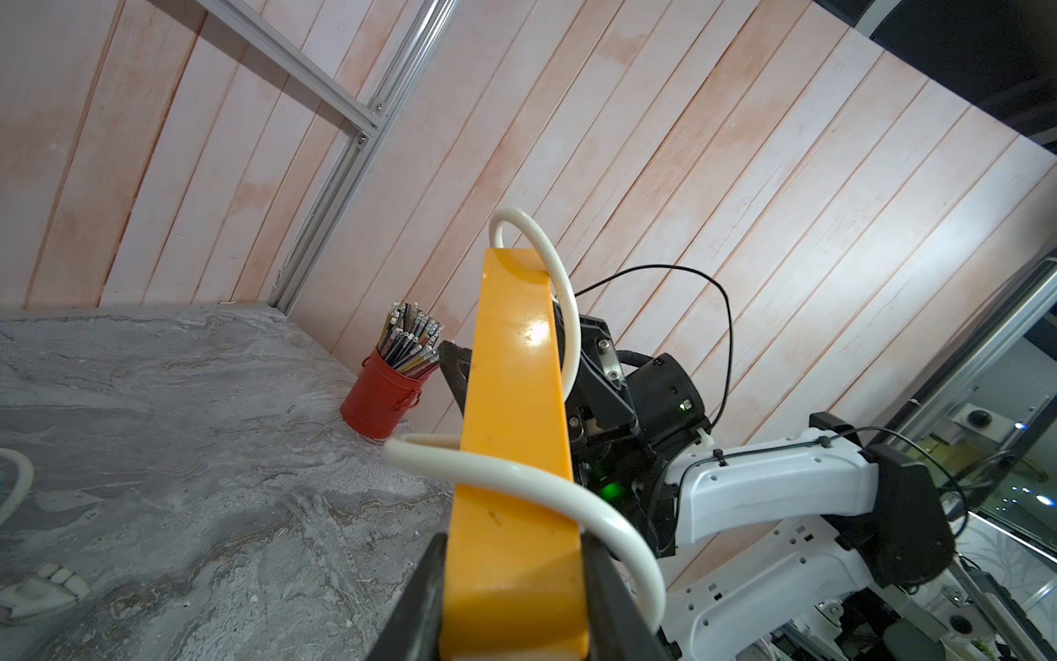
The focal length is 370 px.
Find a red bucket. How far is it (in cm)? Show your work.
Location: (383, 393)
Opposite edges: (360, 433), (396, 372)
Apparent size = √((396 − 360)² + (433 − 372)²) = 71 px
Real size ≈ 11.1 cm
Depth = focal length × real size ÷ apparent size = 370 × 11.1 ÷ 71 = 57.8 cm
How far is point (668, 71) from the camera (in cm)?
62.5
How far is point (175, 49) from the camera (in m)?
0.40
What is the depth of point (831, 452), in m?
0.33
